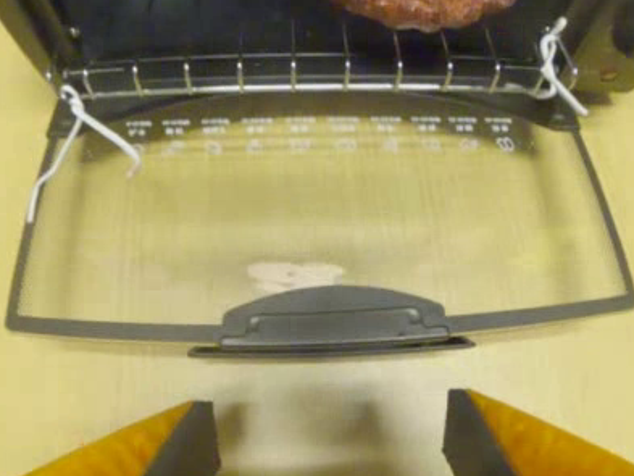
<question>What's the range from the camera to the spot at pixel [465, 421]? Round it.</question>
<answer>roughly 14 cm</answer>
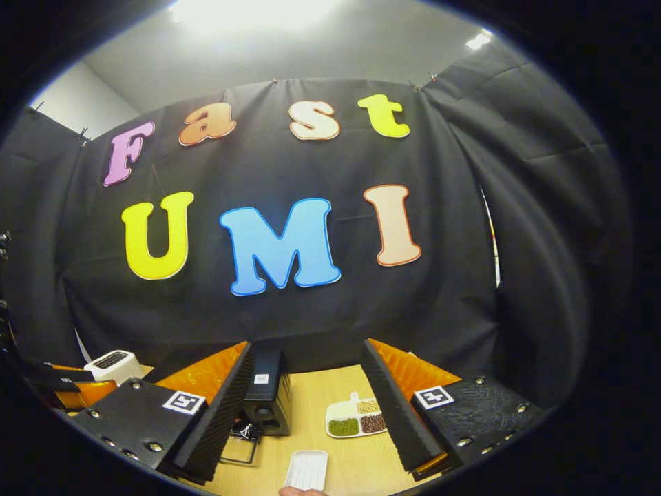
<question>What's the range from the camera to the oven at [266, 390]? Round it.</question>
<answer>roughly 34 cm</answer>
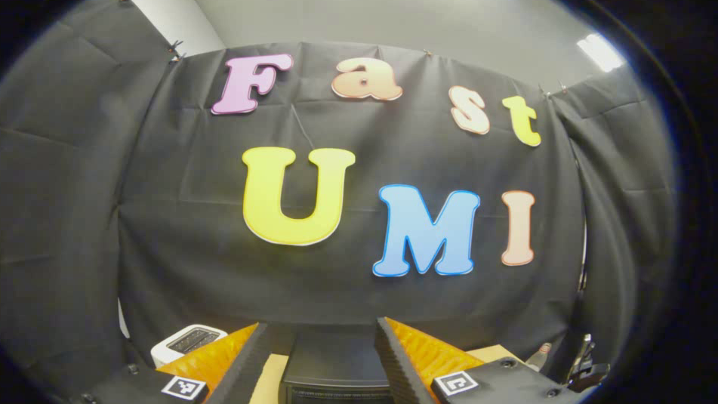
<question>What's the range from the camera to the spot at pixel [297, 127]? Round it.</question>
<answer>roughly 75 cm</answer>
